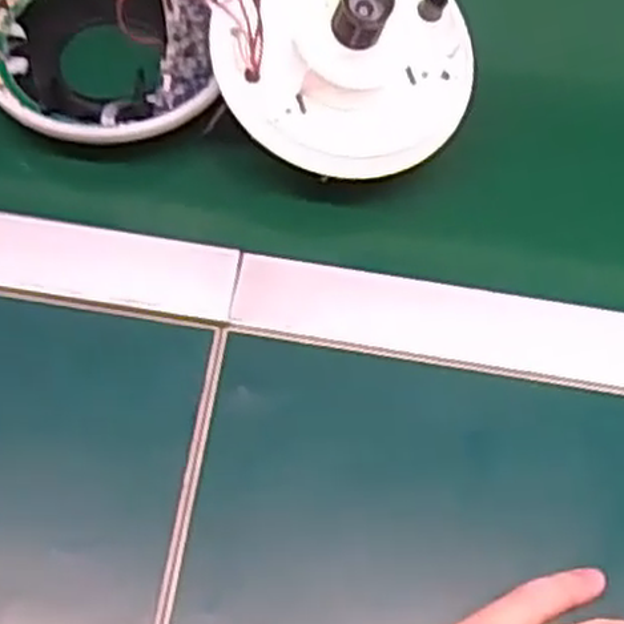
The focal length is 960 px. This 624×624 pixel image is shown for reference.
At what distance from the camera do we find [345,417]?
420 millimetres

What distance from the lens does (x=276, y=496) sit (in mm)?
401

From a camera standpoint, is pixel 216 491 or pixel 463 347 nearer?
pixel 216 491

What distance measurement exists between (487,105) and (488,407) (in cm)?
40.0

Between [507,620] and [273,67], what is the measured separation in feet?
0.873

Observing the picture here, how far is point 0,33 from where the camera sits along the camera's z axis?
1.603 feet

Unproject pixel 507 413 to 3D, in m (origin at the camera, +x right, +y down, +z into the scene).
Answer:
(0.086, 0.044, 0.424)

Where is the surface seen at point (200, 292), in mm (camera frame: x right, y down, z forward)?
(-51, -9, 442)

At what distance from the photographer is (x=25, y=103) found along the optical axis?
0.466m

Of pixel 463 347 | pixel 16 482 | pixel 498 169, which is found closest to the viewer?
pixel 16 482

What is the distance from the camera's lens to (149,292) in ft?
1.452

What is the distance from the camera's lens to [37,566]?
381 mm

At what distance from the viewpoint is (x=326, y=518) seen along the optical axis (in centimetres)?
40.4

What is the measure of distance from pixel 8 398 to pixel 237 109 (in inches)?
6.57

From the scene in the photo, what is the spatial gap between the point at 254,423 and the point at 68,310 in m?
0.099

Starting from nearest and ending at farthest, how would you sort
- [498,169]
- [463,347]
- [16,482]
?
[16,482], [463,347], [498,169]

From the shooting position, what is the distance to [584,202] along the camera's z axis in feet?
2.463

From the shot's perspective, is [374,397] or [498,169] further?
[498,169]

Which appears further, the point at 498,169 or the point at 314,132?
the point at 498,169

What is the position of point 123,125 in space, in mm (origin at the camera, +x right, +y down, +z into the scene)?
(-91, -90, 468)

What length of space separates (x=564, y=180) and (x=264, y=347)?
1.336 ft

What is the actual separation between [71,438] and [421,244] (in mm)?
423

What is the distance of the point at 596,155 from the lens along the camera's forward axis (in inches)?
29.32
